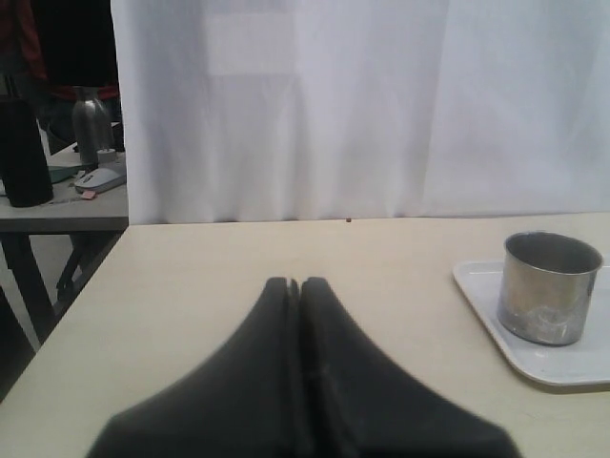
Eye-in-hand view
When you look at this photo, can you tell me which of the two, the spot at pixel column 71, row 42 or the spot at pixel column 294, row 335, is positioned farther away from the camera that took it?
Answer: The spot at pixel column 71, row 42, it's more distant.
When you look at this photo, can you tell me which of the two, the spot at pixel column 338, row 57 or the spot at pixel column 549, row 205, is positioned farther away from the camera that took it?
Answer: The spot at pixel column 549, row 205, it's more distant.
When you look at this photo, can you tell me which of the two, the spot at pixel column 183, row 207 or the spot at pixel column 185, row 368, is positioned farther away from the camera that took it?
Answer: The spot at pixel column 183, row 207, it's more distant.
Let me know the depth of the spot at pixel column 35, row 176.
Answer: Looks like 34.3 in.
What's the 3D distance the spot at pixel column 35, row 176 to the spot at pixel column 71, row 42?
Answer: It comes to 10.3 in.
Checking: how far is the spot at pixel column 183, row 207 from the spot at pixel column 549, row 205?
Answer: They're about 21.2 in apart.
